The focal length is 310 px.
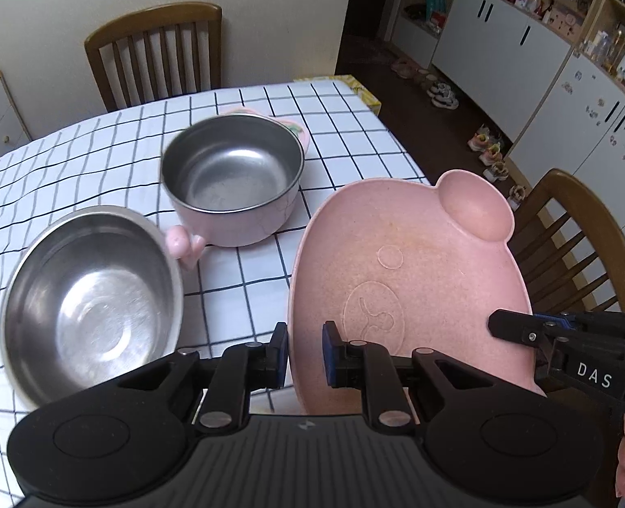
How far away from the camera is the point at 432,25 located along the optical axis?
179.3 centimetres

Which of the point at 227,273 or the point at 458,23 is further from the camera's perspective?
the point at 458,23

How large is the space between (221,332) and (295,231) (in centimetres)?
11.9

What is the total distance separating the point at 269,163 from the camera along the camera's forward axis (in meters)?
0.287

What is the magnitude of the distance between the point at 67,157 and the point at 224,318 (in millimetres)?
339

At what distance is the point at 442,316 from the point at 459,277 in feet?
0.104

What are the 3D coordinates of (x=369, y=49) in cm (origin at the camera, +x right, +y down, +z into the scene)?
(51.2, -180.7, 223.9)

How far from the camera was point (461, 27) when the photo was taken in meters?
1.502

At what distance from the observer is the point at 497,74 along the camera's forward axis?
1424 millimetres

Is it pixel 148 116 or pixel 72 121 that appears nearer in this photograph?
pixel 148 116

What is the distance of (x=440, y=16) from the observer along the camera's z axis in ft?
5.553

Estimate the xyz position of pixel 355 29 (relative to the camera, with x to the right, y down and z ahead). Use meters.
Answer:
(0.412, -2.096, 2.273)

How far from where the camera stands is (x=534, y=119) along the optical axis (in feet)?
4.271

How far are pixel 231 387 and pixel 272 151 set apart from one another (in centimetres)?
25.0

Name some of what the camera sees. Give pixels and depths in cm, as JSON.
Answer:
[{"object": "steel bowl", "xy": [89, 302], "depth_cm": 22.8}, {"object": "pink pot", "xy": [232, 188], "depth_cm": 28.2}, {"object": "checked tablecloth", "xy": [105, 165], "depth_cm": 31.1}, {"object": "pink bear-shaped plate", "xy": [406, 278], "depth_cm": 19.2}]

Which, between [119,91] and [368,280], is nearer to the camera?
[368,280]

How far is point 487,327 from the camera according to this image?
0.176m

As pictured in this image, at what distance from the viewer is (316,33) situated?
2.975 feet
